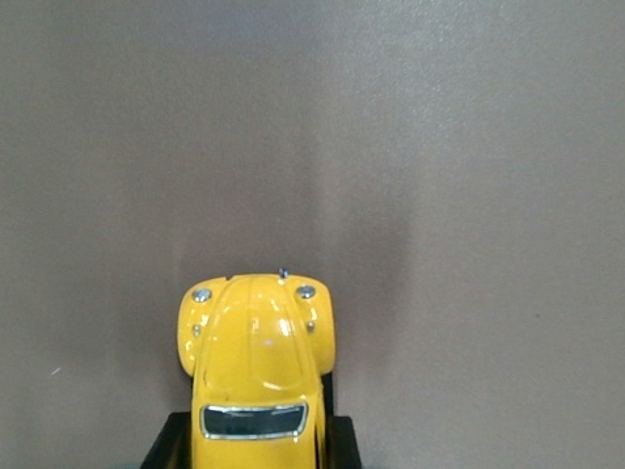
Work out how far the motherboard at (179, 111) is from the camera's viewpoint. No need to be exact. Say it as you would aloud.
Motherboard not visible
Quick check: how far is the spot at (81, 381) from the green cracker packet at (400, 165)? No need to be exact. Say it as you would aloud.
No green cracker packet visible
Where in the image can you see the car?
(257, 429)
